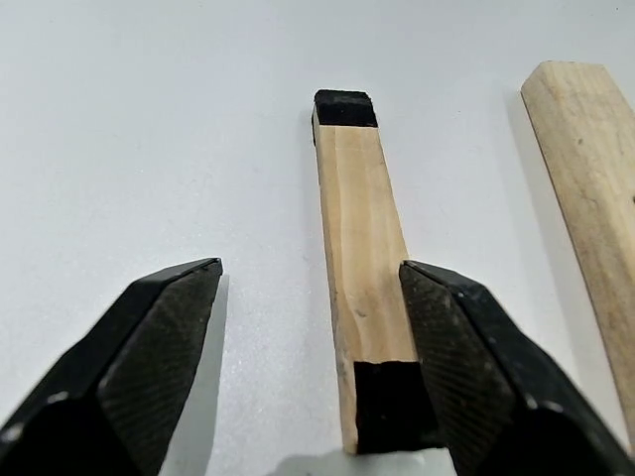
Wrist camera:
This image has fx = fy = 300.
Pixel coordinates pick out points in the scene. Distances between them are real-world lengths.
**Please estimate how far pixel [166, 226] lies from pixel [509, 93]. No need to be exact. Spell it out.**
Twenty centimetres.

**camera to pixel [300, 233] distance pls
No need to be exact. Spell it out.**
Twelve centimetres.

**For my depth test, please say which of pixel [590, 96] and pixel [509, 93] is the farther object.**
Pixel [509, 93].

